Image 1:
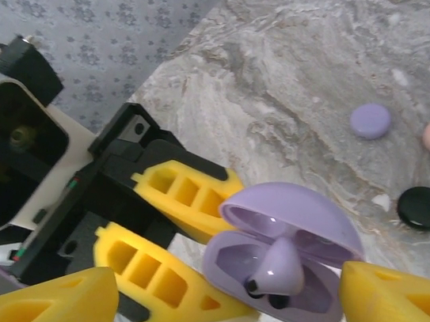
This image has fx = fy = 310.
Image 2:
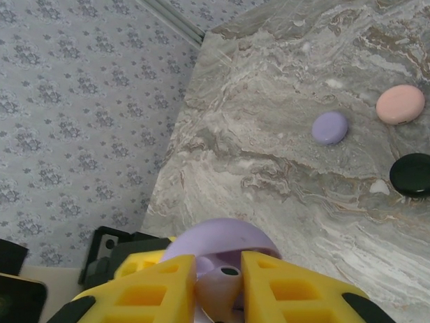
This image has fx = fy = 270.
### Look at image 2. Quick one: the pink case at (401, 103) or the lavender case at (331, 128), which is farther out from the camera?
lavender case

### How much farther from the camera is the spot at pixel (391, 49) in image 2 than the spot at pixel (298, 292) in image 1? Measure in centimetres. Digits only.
27.3

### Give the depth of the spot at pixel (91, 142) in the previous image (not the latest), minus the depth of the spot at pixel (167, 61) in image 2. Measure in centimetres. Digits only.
-63.7

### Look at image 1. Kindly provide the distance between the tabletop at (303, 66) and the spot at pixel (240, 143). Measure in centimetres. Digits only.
16.2

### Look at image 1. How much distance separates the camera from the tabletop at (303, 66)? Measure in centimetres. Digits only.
49.6

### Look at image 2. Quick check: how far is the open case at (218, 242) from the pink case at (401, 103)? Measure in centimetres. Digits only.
32.9

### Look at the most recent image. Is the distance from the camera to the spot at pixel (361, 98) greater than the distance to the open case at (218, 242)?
yep

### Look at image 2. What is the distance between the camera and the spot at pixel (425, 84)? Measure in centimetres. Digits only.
32.5

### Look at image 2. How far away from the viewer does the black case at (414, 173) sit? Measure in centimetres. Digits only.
28.6

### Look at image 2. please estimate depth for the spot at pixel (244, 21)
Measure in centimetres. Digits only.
66.8

